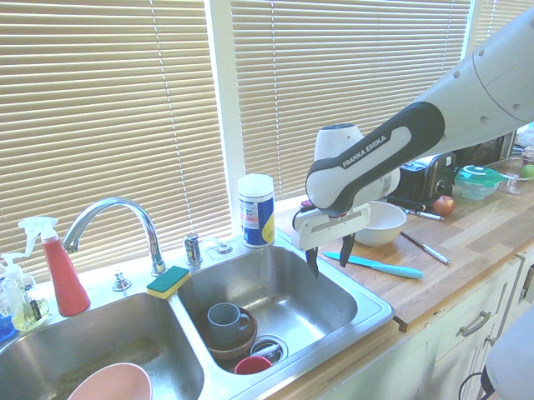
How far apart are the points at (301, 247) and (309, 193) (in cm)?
17.0
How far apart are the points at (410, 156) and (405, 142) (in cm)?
1.9
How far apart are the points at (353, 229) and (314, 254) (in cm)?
11.0
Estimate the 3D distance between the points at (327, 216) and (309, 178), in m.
0.165
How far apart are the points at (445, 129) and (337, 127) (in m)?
0.246
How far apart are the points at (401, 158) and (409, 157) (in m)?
0.009
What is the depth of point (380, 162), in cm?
45.9
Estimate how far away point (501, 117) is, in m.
0.376
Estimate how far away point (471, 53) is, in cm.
39.4
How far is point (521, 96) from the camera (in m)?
0.355
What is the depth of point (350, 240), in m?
0.775
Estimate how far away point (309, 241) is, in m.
0.700
